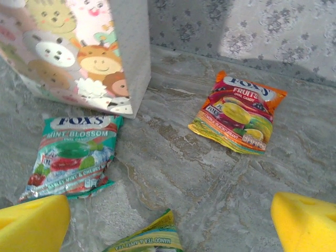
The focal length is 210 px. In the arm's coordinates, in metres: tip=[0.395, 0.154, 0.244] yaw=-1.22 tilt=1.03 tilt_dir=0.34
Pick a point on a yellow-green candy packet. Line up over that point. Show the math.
Yellow-green candy packet: at (149, 239)
Spot straight below the gripper: (169, 240)
Error right in the image ≈ -0.025 m
Error up in the image ≈ 0.002 m
Image right, in the arm's axes = (cos(yaw), sin(yaw)) = (cos(-1.22), sin(-1.22)) = (0.344, -0.939)
Image up, in the arm's axes = (-sin(yaw), cos(yaw)) = (0.939, 0.344)
Move = error right × image right + error up × image up = -0.025 × (0.344, -0.939) + 0.002 × (0.939, 0.344) = (-0.007, 0.024) m
Goal = tip + move = (0.395, 0.154) + (-0.007, 0.024) = (0.388, 0.178) m
Length of the move = √((-0.007)² + 0.024²) = 0.025 m
Lined up before moving (within 0.02 m)? 0.025 ≥ 0.02, so no
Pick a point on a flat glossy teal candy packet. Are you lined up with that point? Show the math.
Flat glossy teal candy packet: at (74, 154)
Spot straight below the gripper: (169, 240)
Error right in the image ≈ -0.142 m
Error up in the image ≈ 0.114 m
Image right, in the arm's axes = (cos(yaw), sin(yaw)) = (cos(-1.22), sin(-1.22)) = (0.344, -0.939)
Image up, in the arm's axes = (-sin(yaw), cos(yaw)) = (0.939, 0.344)
Move = error right × image right + error up × image up = -0.142 × (0.344, -0.939) + 0.114 × (0.939, 0.344) = (0.058, 0.173) m
Goal = tip + move = (0.395, 0.154) + (0.058, 0.173) = (0.453, 0.327) m
Length of the move = √(0.058² + 0.173²) = 0.182 m
Lined up (within 0.02 m)? 0.182 ≥ 0.02, so no
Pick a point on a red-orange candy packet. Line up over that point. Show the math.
Red-orange candy packet: at (239, 112)
Spot straight below the gripper: (169, 240)
Error right in the image ≈ 0.122 m
Error up in the image ≈ 0.190 m
Image right, in the arm's axes = (cos(yaw), sin(yaw)) = (cos(-1.22), sin(-1.22)) = (0.344, -0.939)
Image up, in the arm's axes = (-sin(yaw), cos(yaw)) = (0.939, 0.344)
Move = error right × image right + error up × image up = 0.122 × (0.344, -0.939) + 0.190 × (0.939, 0.344) = (0.220, -0.049) m
Goal = tip + move = (0.395, 0.154) + (0.220, -0.049) = (0.615, 0.105) m
Length of the move = √(0.220² + (-0.049)²) = 0.225 m
Lined up before moving (within 0.02 m)? 0.225 ≥ 0.02, so no
